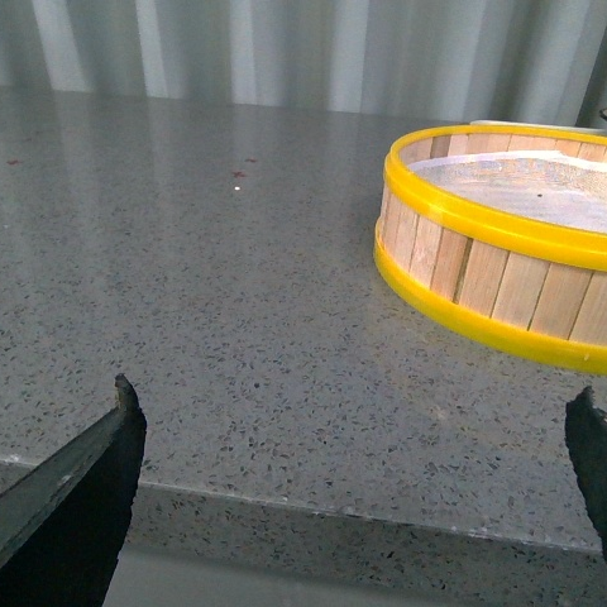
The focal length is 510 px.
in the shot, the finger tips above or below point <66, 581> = above
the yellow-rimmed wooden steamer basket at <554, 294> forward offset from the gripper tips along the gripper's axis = 12.1 centimetres
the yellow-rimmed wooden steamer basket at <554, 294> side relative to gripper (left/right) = right
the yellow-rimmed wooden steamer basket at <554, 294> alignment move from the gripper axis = right: 10.2 centimetres, down: 3.6 centimetres
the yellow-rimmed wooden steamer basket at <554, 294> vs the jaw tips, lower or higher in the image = higher
